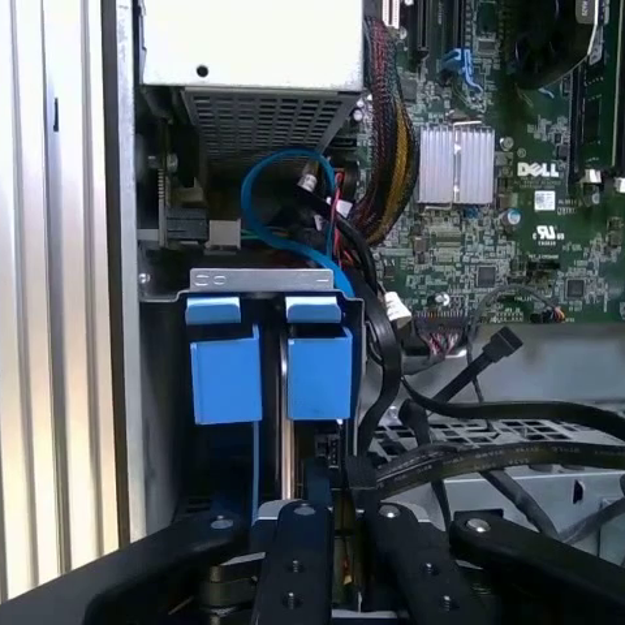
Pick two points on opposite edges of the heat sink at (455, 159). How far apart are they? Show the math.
True size ~ 4.4 cm
Endpoints: (455, 124), (455, 203)
Size in the image = 203 - 124 = 79 px
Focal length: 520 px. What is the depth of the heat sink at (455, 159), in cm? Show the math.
Depth = focal length * true size / size in the image = 520 * 4.4 / 79 = 29.0 cm
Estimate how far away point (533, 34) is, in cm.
25.6
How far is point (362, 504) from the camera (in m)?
0.126
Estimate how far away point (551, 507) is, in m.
0.238
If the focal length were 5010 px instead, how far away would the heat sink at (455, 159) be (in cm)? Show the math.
Depth = focal length * true size / size in the image = 5010 * 4.4 / 79 = 279.0 cm
